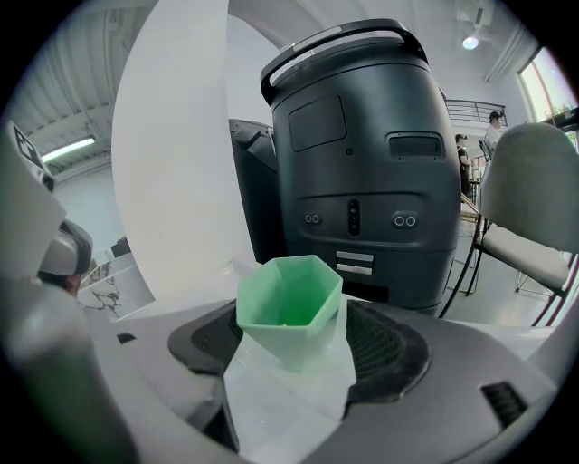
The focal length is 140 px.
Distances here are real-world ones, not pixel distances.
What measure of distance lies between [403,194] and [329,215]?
18.2 centimetres

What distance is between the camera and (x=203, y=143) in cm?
21.4

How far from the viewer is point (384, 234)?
0.932 ft

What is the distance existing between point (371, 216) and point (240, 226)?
30.4 centimetres

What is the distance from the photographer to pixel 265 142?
2.125 feet

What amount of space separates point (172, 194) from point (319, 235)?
0.356 metres

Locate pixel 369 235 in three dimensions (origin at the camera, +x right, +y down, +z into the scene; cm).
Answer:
(18.9, 0.7, 30.4)

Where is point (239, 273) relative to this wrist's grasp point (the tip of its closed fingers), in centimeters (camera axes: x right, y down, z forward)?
(-9.2, 2.5, 13.9)

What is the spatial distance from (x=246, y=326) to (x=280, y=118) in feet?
1.631

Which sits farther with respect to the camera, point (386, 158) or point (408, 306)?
point (408, 306)

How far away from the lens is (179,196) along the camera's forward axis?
19.9 centimetres

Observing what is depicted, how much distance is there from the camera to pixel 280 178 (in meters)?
0.428

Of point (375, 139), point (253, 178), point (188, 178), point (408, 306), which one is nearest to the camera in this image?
point (188, 178)

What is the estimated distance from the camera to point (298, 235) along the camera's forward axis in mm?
435

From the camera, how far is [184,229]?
0.697 ft

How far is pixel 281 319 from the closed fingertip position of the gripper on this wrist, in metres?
0.024

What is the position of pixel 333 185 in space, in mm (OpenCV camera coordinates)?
(103, -115, 319)

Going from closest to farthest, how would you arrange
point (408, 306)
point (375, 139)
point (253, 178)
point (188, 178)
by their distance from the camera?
1. point (188, 178)
2. point (375, 139)
3. point (408, 306)
4. point (253, 178)

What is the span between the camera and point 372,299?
342 mm

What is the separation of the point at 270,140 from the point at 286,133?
403mm

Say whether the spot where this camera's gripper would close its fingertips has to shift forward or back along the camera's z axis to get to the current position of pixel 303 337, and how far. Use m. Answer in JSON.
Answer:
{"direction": "back", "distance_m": 0.049}

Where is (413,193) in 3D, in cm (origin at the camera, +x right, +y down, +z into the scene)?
(25.7, -8.1, 22.5)

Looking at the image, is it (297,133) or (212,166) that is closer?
(212,166)

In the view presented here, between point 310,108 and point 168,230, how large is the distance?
42.2 cm

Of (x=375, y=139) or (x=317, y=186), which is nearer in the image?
(x=375, y=139)

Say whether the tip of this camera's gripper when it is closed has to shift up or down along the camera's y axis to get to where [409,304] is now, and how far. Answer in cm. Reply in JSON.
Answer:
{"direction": "down", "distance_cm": 14.8}

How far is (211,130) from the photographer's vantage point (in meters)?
0.219
